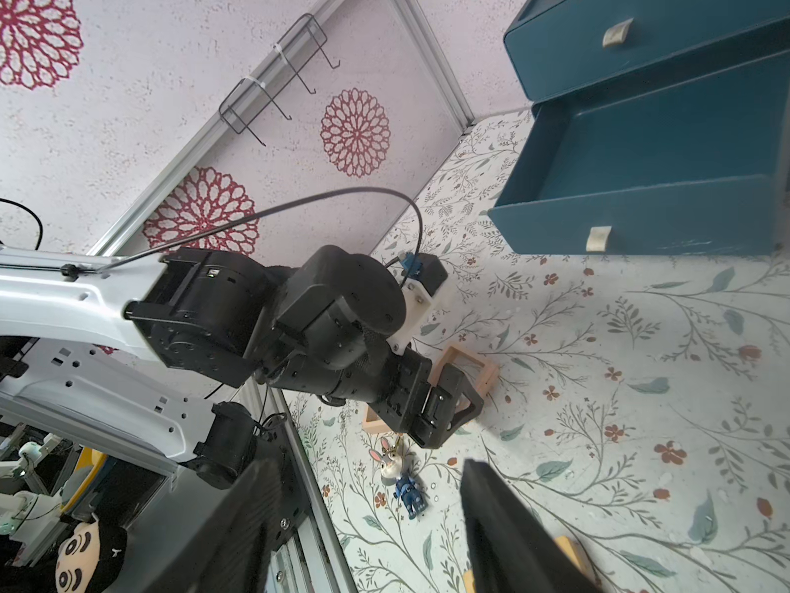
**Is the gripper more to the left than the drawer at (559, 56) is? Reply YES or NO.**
YES

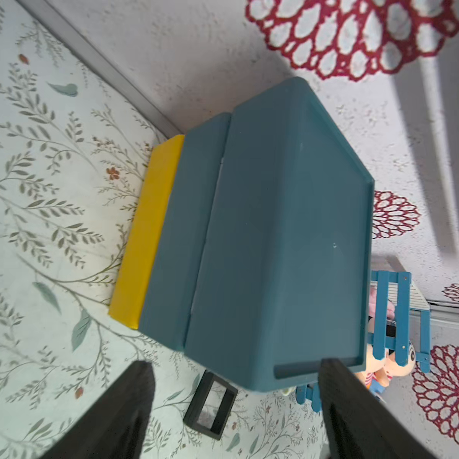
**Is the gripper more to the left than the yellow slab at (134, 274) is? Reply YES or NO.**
NO

